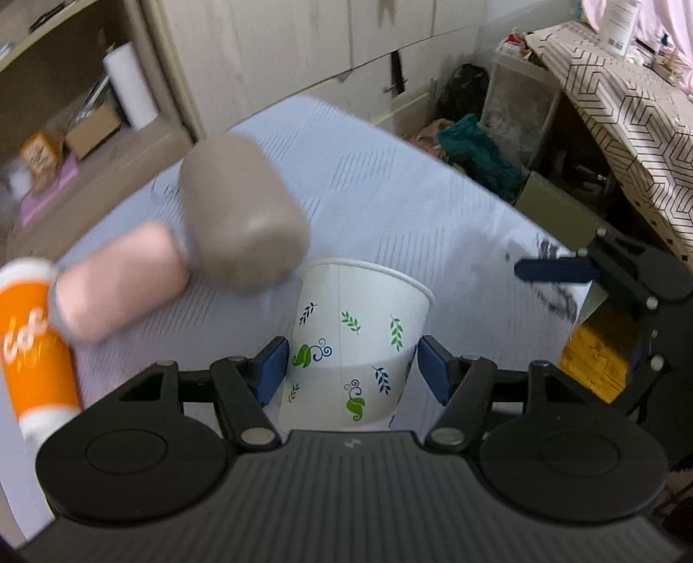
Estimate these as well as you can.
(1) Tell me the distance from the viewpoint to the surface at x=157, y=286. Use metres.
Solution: 0.197 m
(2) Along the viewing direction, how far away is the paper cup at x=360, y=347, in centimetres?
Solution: 12.4 cm
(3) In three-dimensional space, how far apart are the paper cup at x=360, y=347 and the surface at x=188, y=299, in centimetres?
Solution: 16.3 cm
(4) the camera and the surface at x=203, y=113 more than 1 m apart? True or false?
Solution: false
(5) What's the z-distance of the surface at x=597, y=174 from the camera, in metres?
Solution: 0.740 m
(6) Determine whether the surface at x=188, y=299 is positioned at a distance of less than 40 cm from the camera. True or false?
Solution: true
